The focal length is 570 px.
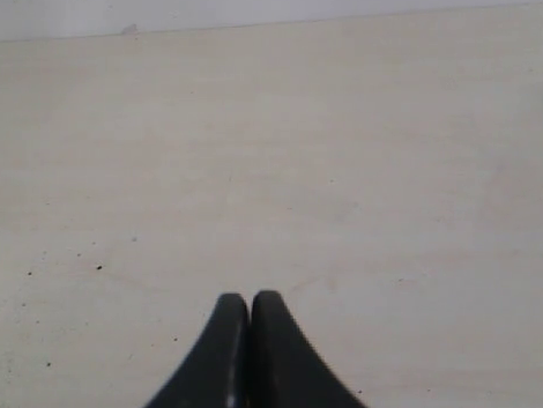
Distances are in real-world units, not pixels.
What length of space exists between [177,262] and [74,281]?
67 mm

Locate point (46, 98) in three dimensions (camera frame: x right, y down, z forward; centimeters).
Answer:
(-22.6, -10.6, 56.4)

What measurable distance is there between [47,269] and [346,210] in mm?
205

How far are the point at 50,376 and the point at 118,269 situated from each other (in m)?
0.08

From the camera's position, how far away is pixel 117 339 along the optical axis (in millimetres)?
329

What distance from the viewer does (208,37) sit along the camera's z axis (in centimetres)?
64.6

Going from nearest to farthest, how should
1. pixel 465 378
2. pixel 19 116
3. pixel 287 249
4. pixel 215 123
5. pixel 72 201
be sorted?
1. pixel 465 378
2. pixel 287 249
3. pixel 72 201
4. pixel 215 123
5. pixel 19 116

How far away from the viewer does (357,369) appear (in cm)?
30.2

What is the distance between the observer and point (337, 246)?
37.1cm

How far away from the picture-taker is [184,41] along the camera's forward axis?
0.65 m

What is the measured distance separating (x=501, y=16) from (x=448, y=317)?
421mm

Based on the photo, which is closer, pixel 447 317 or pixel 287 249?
pixel 447 317

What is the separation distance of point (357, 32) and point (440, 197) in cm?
28.7

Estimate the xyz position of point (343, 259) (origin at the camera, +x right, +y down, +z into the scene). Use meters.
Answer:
(0.045, 0.035, 0.362)

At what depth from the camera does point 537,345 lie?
305 millimetres

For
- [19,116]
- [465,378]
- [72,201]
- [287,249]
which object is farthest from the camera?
[19,116]

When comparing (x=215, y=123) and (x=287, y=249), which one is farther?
(x=215, y=123)

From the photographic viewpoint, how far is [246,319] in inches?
4.07

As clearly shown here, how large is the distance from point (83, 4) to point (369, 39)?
327 millimetres

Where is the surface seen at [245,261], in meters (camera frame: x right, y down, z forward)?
(-0.017, 0.037, 0.367)

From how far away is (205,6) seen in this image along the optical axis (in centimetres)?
63.7

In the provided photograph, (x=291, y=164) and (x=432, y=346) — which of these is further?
(x=291, y=164)

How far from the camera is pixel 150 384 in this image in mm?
305
